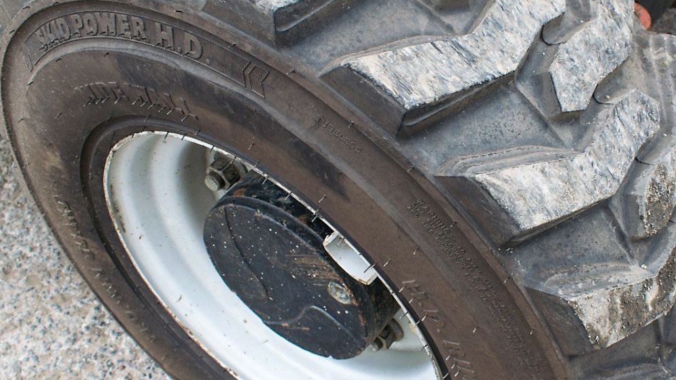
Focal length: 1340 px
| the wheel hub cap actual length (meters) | 0.21 |
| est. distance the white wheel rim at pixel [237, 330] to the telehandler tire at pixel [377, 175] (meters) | 0.53 |
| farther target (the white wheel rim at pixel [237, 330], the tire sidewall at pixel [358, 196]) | white wheel rim |
